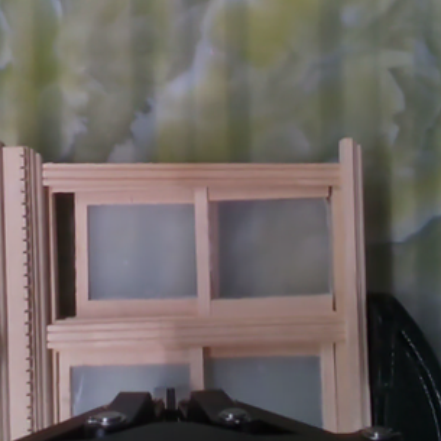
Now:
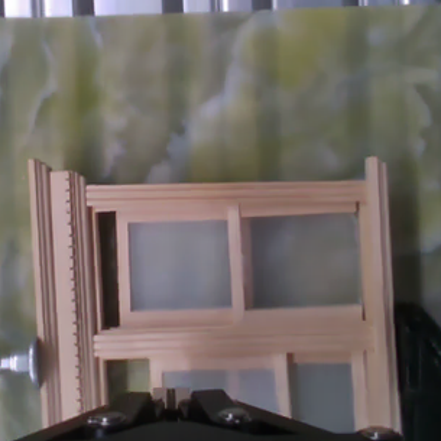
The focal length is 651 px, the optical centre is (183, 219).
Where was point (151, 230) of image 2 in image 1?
[112, 213]
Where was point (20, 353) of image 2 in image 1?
out of view
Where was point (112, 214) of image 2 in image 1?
[70, 195]
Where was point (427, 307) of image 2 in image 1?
[399, 298]
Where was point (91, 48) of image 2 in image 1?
[50, 17]
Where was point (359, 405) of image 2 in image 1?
[327, 401]
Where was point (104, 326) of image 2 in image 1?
[59, 315]
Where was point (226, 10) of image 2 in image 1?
out of view
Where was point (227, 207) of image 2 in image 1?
[194, 190]
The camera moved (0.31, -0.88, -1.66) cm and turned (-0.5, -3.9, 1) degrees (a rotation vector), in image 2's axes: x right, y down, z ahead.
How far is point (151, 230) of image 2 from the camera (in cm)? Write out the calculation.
Same point in image 1: (112, 213)
Lens distortion: small
Corrected for the turn = (112, 213) rotated by (0.5, 3.9, -1) degrees = (156, 208)
Disparity in y = 208 − 230 = -22 px
Pixels from centre = 208 − 219 = -11 px
Depth = (focal length × move down − pixels from centre × move ahead) / disparity = (651 × (-0.88) − (-11) × (-1.66)) / (-22) = (-572.88 − 18.26) / (-22) = -591.14 / (-22) = 26.9 cm
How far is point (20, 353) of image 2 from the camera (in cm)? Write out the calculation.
Same point in image 1: out of view, so can't triangulate
Estimated depth ≈ 25.9 cm
